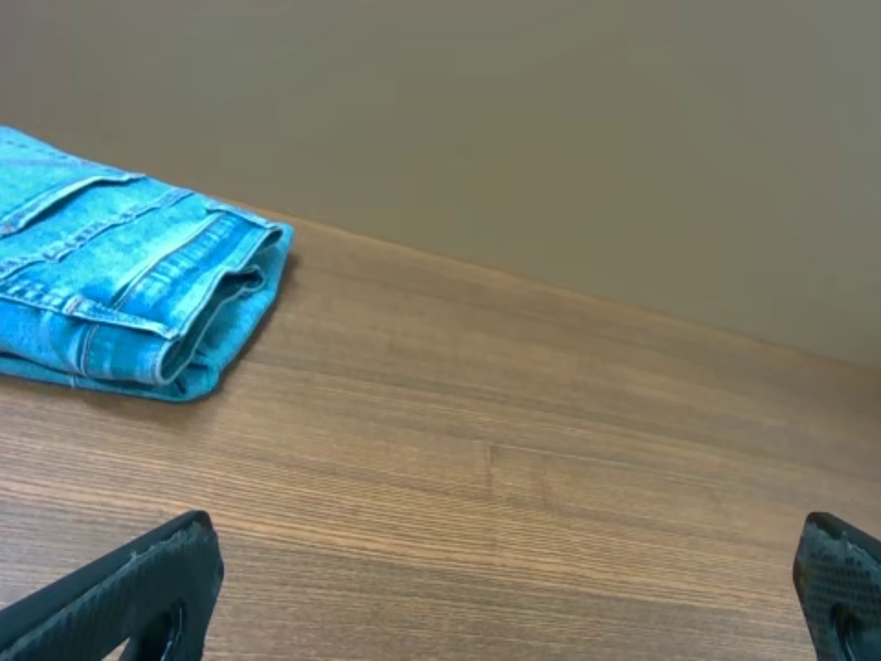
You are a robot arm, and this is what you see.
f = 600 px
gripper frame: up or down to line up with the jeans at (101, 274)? Down.
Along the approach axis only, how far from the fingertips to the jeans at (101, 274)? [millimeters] 233 millimetres.
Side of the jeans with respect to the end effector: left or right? Left.
